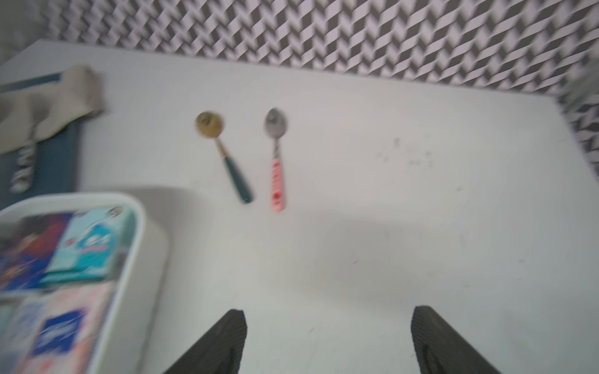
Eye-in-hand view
Prompt: how much sideways and how much vertical for the gripper to target the gold spoon @ [209, 123]
In m, please. Reply in plain English.
Response: Pointing the fingers straight at the gold spoon @ [209, 123] calls for a shift of 0.171 m left and 0.029 m up.

Prompt: how much sideways and how much vertical for the gripper to target the pink-handled spoon @ [276, 125]
In m, please. Reply in plain English.
Response: Pointing the fingers straight at the pink-handled spoon @ [276, 125] calls for a shift of 0.059 m left and 0.027 m up.

Prompt: how far forward along the tool axis is the pink-handled spoon @ [276, 125] relative to the finger tips
In m, please. Reply in plain English.
Response: The approach depth from the fingertips to the pink-handled spoon @ [276, 125] is about 0.296 m.

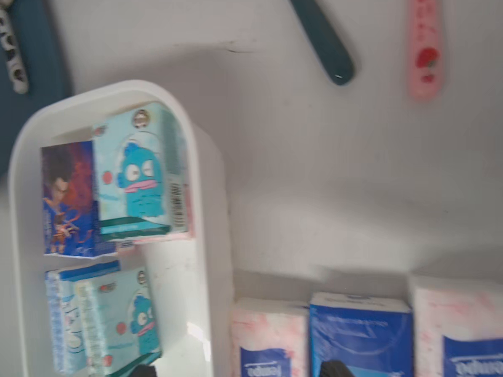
Prompt: how much sideways and how much vertical for the gripper to target the blue cartoon packet @ [68, 196]
In m, please. Reply in plain English.
Response: Pointing the fingers straight at the blue cartoon packet @ [68, 196] calls for a shift of 0.104 m left and 0.008 m up.

Prompt: how much sideways and how much vertical for the gripper to target the teal packet @ [132, 174]
In m, please. Reply in plain English.
Response: Pointing the fingers straight at the teal packet @ [132, 174] calls for a shift of 0.052 m left and 0.029 m up.

Prompt: how far forward along the tool axis is the teal packet @ [132, 174] relative to the finger tips
In m, please. Reply in plain English.
Response: The approach depth from the fingertips to the teal packet @ [132, 174] is about 0.098 m.

